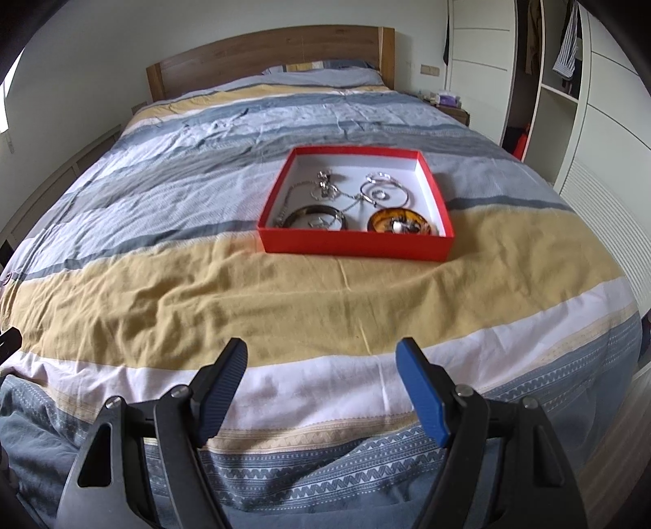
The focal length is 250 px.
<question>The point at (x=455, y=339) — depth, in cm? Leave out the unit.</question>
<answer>18.0</answer>
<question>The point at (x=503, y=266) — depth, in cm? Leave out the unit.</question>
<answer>23.1</answer>
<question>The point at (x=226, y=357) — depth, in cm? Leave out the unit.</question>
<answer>9.1</answer>
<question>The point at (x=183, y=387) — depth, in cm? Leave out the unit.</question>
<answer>7.0</answer>
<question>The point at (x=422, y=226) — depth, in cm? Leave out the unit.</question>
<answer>27.2</answer>
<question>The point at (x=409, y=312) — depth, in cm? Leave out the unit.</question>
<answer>20.6</answer>
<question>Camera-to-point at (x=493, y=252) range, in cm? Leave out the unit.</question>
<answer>24.5</answer>
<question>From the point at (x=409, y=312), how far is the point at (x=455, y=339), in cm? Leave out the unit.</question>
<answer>4.7</answer>
